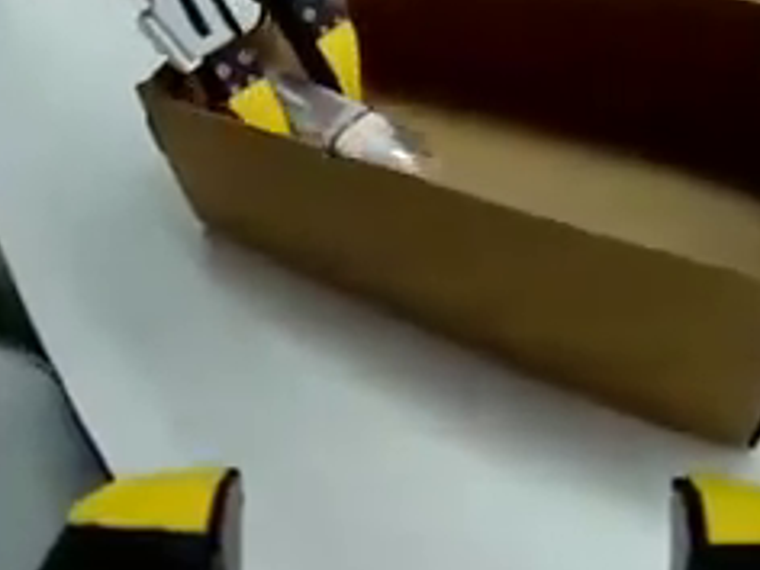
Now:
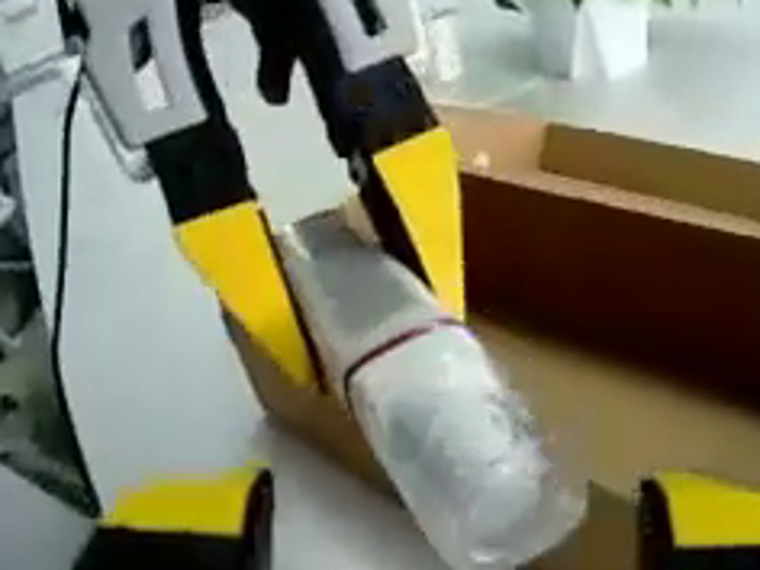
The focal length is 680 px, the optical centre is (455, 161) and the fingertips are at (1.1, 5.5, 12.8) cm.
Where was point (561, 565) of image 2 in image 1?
[525, 342]
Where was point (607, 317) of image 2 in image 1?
[549, 90]
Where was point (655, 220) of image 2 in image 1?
out of view
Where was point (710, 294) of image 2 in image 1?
[654, 56]
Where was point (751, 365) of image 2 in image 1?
[703, 130]
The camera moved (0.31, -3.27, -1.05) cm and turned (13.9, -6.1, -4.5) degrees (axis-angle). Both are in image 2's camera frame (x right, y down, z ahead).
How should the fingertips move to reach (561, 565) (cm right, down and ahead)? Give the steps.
Match in image 1: (525, 342)
Lens distortion: too large to triangulate
Estimated depth ≈ 22.2 cm
Right of the camera ≈ 4.0 cm
Down from the camera ≈ 15.2 cm
From the fingertips = (right, down, depth) − fingertips = (4.0, 15.2, 22.2) − (1.1, 5.5, 12.8) = (2.9, 9.7, 9.4) cm
Between the fingers? no
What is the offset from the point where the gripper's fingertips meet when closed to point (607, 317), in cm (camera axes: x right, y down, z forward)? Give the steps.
Match in image 1: (549, 90)
Lens distortion: too large to triangulate
Estimated depth ≈ 35.8 cm
Right of the camera ≈ 8.3 cm
Down from the camera ≈ 8.5 cm
From the fingertips = (right, down, depth) − fingertips = (8.3, 8.5, 35.8) − (1.1, 5.5, 12.8) = (7.2, 3.0, 23.0) cm
Between the fingers? no
